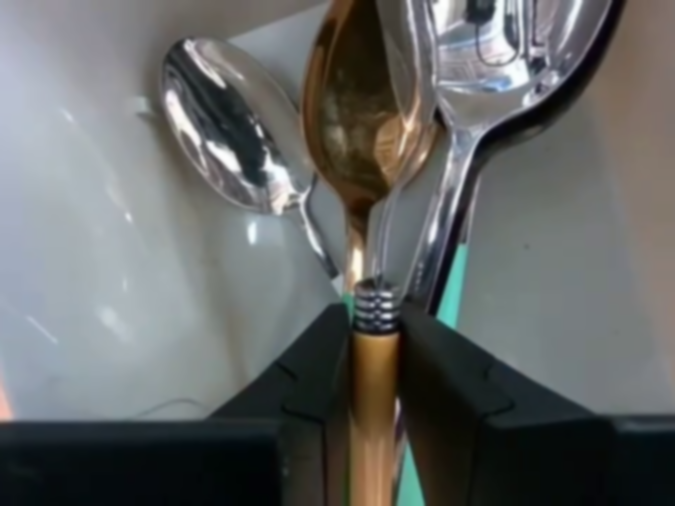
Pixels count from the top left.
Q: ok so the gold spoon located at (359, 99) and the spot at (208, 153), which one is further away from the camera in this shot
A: The spot at (208, 153)
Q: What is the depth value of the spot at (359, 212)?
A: 0.109 m
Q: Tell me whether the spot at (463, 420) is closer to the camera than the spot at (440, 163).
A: Yes
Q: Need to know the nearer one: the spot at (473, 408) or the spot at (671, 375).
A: The spot at (473, 408)
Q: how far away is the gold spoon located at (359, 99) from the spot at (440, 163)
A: 0.024 m
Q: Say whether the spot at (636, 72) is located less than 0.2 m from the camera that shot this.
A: Yes
